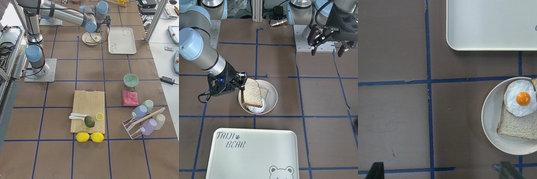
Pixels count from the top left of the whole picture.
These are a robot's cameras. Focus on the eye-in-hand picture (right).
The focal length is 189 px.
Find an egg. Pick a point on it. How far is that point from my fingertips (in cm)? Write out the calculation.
Where the fingertips would meet: pixel (439, 166), depth: about 16.0 cm
Egg: pixel (520, 98), depth: about 46.7 cm
Forward = object depth - fingertip depth = 46.7 - 16.0 = 30.7 cm
Right of the fingertips: about 22.2 cm
Down from the fingertips: about -5.7 cm
Distance = sqrt(forward^2 + right^2 + down^2) = sqrt(30.7^2 + 22.2^2 + (-5.7)^2) = 38.3 cm
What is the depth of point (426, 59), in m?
0.492
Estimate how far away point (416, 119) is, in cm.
50.3
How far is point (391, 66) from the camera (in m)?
0.493
